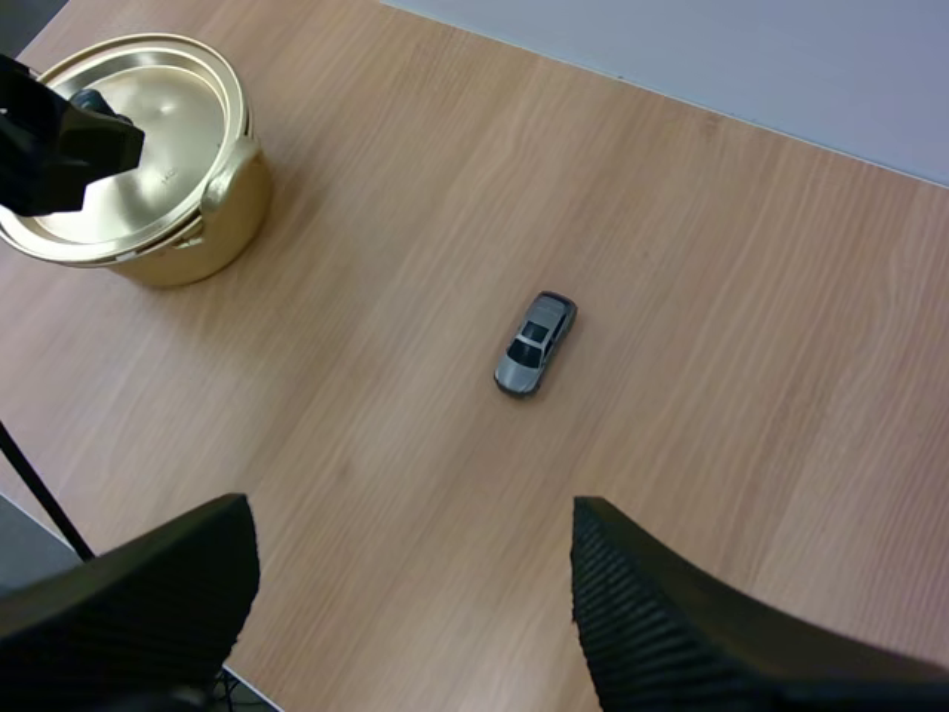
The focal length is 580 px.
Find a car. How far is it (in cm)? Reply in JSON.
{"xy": [552, 312], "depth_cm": 33.2}
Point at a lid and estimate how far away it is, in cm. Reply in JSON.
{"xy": [169, 82], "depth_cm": 36.6}
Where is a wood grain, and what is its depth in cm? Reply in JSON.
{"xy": [746, 386], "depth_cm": 32.5}
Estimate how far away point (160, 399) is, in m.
0.37
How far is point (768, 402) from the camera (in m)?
0.32
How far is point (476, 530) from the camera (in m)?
0.32
